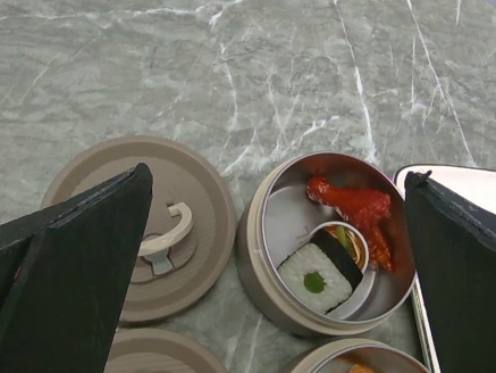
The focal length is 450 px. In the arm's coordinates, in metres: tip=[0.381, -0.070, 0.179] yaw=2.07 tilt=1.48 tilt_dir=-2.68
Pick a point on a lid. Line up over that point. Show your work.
Lid: pixel (187, 243)
Spot straight below the gripper: (190, 284)
Error right in the picture ≈ -0.005 m
Error up in the picture ≈ 0.023 m
Picture right, in the arm's axes = (cos(yaw), sin(yaw)) = (cos(2.07), sin(2.07)) = (-0.479, 0.878)
Picture up, in the arm's axes = (-sin(yaw), cos(yaw)) = (-0.878, -0.479)
Move = error right × picture right + error up × picture up = -0.005 × (-0.479, 0.878) + 0.023 × (-0.878, -0.479) = (-0.018, -0.015) m
New position = tip + move = (0.381, -0.070) + (-0.018, -0.015) = (0.363, -0.085) m
Distance to move = √((-0.018)² + (-0.015)²) = 0.023 m
Lined up before the move (within 0.02 m)? 0.023 ≥ 0.02, so no
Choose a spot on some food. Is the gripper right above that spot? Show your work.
Food: pixel (321, 274)
Spot straight below the gripper: (190, 284)
Error right in the picture ≈ 0.073 m
Error up in the picture ≈ 0.007 m
Picture right, in the arm's axes = (cos(yaw), sin(yaw)) = (cos(2.07), sin(2.07)) = (-0.479, 0.878)
Picture up, in the arm's axes = (-sin(yaw), cos(yaw)) = (-0.878, -0.479)
Move = error right × picture right + error up × picture up = 0.073 × (-0.479, 0.878) + 0.007 × (-0.878, -0.479) = (-0.041, 0.061) m
New position = tip + move = (0.381, -0.070) + (-0.041, 0.061) = (0.340, -0.009) m
Distance to move = √((-0.041)² + 0.061²) = 0.073 m
Lined up (within 0.02 m)? 0.073 ≥ 0.02, so no
